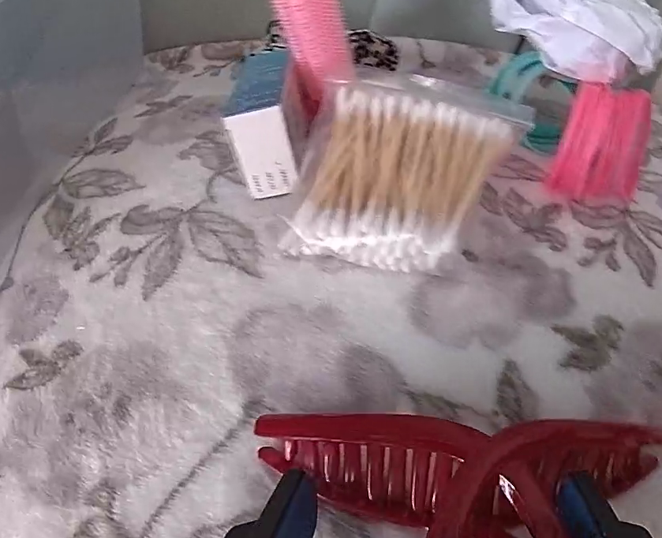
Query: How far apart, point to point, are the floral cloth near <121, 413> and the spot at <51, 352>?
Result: That's roughly 48mm.
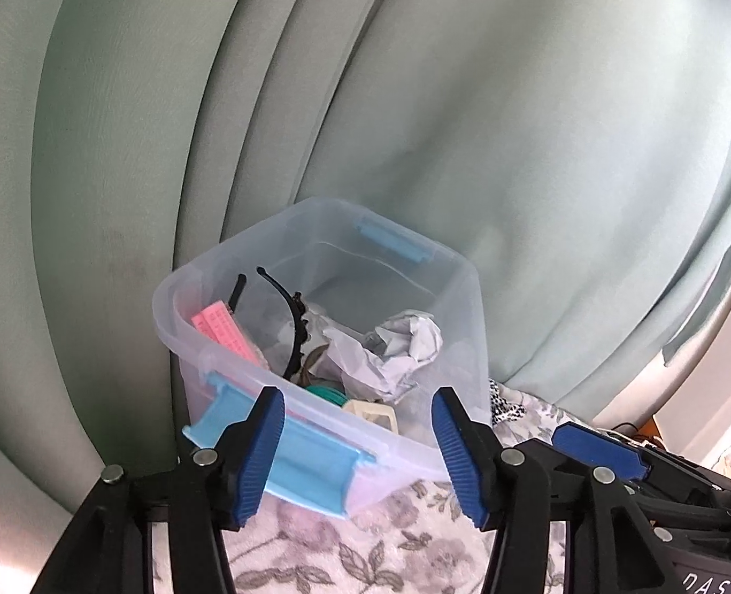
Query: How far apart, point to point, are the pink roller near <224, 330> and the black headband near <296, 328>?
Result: That's roughly 136mm.
